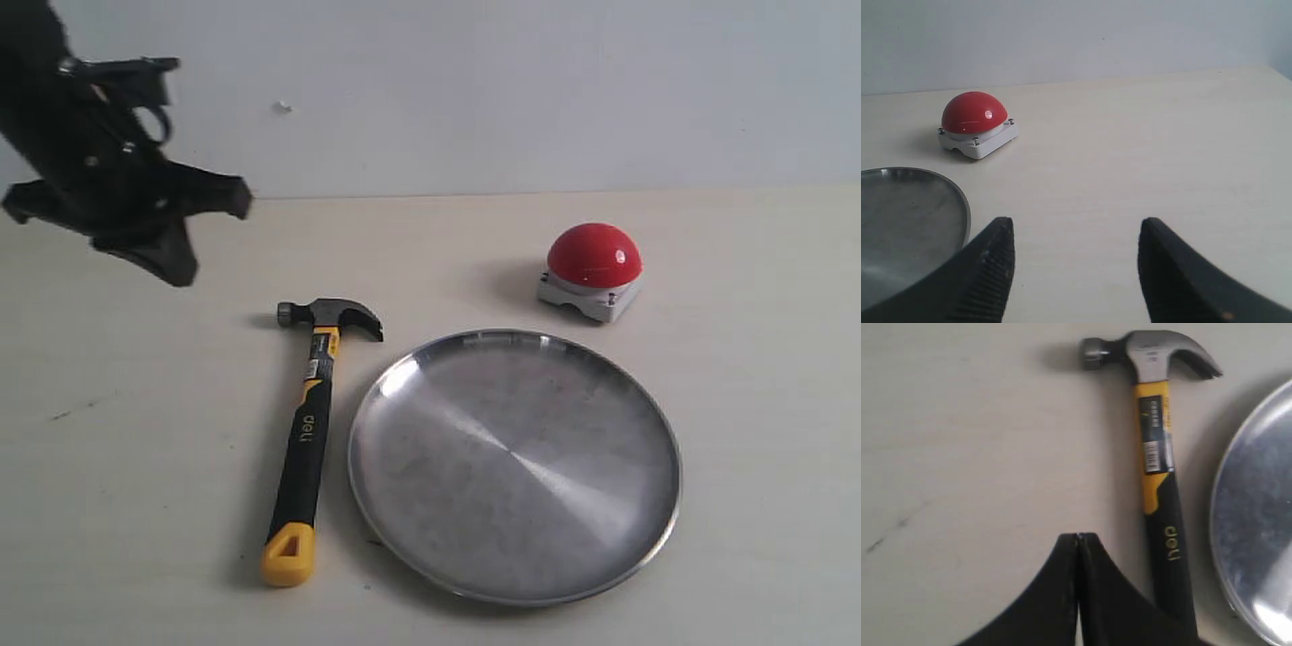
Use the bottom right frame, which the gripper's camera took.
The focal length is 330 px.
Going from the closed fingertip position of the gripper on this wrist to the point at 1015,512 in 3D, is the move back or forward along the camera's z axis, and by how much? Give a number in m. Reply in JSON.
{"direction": "forward", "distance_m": 0.152}

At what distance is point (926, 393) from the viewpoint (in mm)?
260

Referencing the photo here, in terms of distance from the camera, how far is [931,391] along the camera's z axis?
0.260 m

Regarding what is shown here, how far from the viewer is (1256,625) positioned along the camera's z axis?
0.287 m

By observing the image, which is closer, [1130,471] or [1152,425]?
[1152,425]

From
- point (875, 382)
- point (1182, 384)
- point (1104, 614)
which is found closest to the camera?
point (1104, 614)

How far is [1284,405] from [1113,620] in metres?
0.295

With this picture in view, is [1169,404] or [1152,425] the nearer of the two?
[1152,425]

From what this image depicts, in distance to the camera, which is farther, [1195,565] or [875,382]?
[1195,565]

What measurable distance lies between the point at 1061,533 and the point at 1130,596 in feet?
0.665

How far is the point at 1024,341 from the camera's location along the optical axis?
267 millimetres

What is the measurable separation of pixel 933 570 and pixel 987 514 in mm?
60

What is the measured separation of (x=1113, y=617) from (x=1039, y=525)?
21.0cm

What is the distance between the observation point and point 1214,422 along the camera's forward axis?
0.289 metres

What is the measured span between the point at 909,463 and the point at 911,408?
4.3cm

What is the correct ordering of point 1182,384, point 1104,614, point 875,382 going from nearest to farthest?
point 1104,614 < point 875,382 < point 1182,384

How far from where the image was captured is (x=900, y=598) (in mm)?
264

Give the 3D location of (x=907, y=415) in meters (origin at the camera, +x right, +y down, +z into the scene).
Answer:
(-0.130, -0.042, 0.259)

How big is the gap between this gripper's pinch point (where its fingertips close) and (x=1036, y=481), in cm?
15.8

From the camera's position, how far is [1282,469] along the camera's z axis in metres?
0.295

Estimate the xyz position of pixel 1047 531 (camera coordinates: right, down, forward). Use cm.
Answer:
(-2.3, 5.2, 27.5)

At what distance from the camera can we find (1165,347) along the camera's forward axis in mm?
258

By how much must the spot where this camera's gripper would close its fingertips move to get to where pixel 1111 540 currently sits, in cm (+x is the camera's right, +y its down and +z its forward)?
(3.0, 2.8, 16.2)

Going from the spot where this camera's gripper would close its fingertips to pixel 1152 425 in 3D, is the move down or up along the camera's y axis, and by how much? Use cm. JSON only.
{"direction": "up", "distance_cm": 6.6}

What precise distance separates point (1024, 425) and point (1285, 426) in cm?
22.7

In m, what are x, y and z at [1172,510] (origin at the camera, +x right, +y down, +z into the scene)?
(0.074, 0.032, 0.253)

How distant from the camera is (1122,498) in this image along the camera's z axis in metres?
0.282
